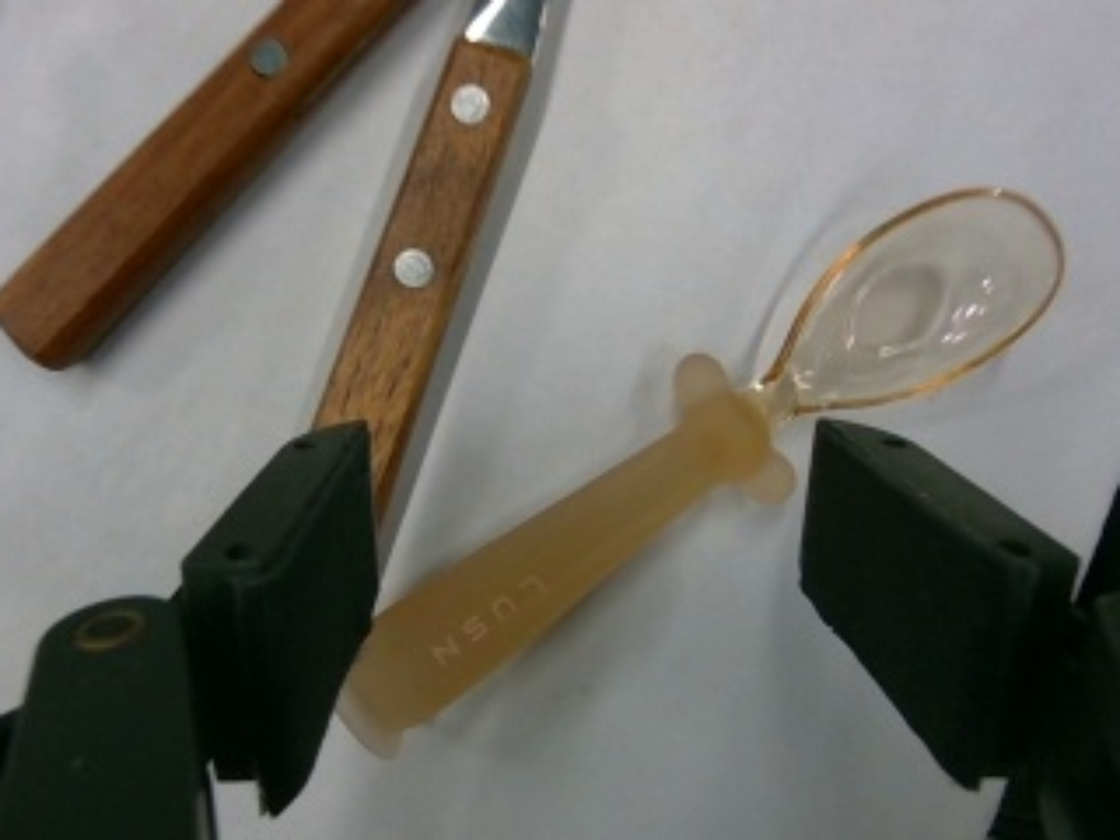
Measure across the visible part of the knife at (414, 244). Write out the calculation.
Real span ≈ 1.4 cm
Opposite edges: (381, 233), (467, 262)
Span in pixels = √((467 − 381)² + (262 − 233)²) = 91 px
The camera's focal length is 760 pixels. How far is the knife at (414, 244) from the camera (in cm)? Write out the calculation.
Distance from the camera = focal length × real span / span in pixels = 760 × 1.4 / 91 = 11.7 cm
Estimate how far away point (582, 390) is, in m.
0.13
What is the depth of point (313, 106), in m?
0.13
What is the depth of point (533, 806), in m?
0.13
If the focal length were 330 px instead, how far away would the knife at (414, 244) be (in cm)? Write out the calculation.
Distance from the camera = focal length × real span / span in pixels = 330 × 1.4 / 91 = 5.1 cm
